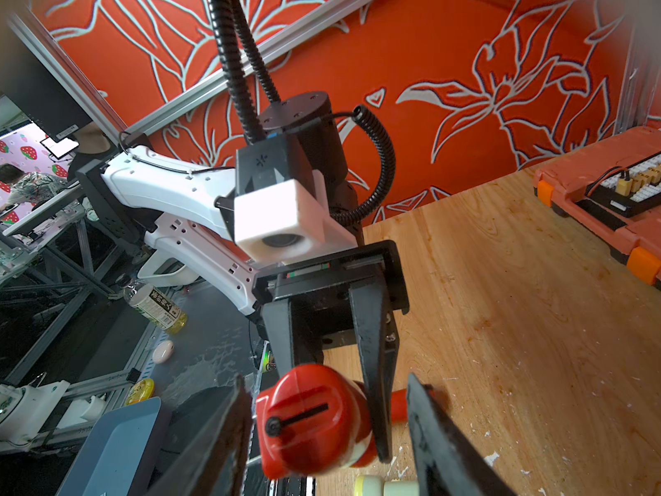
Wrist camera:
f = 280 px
[request] distance camera the spot at <400, 447>
Measure in mm.
[reply] 379 mm
[request] What's the depth of the spot at <622, 172> in this frame in mm?
[reply] 401 mm
[request] Find the distance between the spot at <126, 452> and the spot at <595, 251>. Measure in mm.
[reply] 918 mm
[request] How far is the spot at <595, 251> from me, looking through this camera in mm?
[reply] 445 mm
[request] Measure the spot at <545, 344> to the spot at <400, 447>, straight line. Measure in mm.
[reply] 240 mm
[request] How far does the spot at <545, 344> lie from the point of view of this shot in mm?
[reply] 391 mm
[request] Looking at this photo, is the spot at <343, 303> farther from the camera than the spot at <126, 452>? (yes/no)
[reply] no
[request] What's the distance from my viewpoint to the spot at <368, 263> in mm?
[reply] 176 mm
